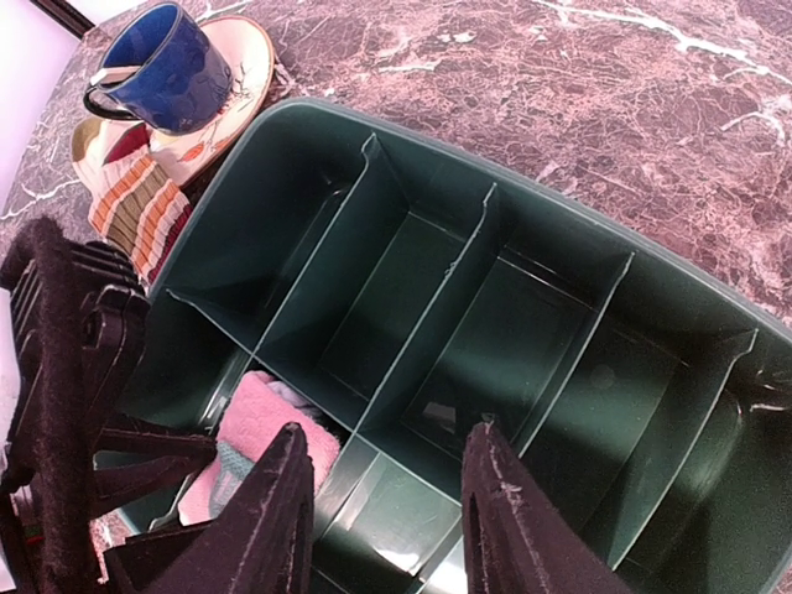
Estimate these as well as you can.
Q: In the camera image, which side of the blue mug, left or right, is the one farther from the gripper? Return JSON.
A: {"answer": "left"}
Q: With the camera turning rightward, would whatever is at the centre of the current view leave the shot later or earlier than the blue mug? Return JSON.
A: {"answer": "later"}
